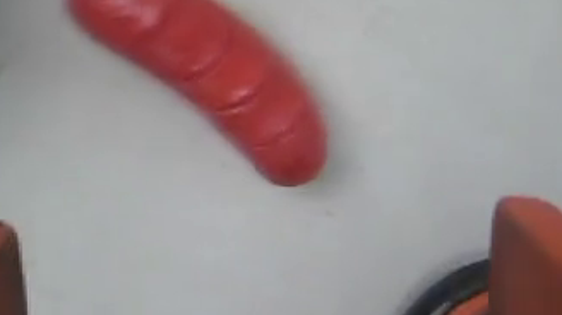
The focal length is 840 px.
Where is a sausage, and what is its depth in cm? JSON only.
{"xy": [139, 9], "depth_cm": 23.2}
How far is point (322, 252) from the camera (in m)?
0.269
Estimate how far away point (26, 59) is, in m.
0.251
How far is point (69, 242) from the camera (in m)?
0.257
